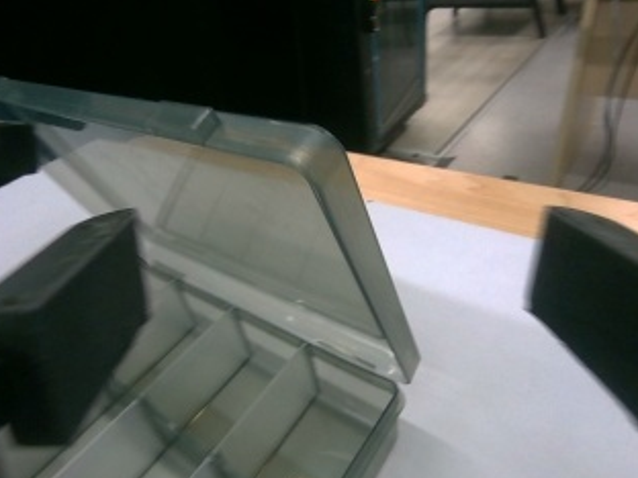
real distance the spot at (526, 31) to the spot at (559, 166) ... 193.0 centimeters
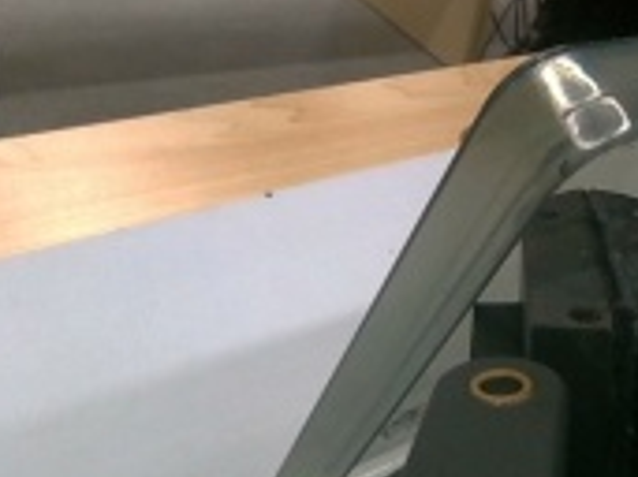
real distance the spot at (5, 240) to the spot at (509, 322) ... 27.7 centimeters
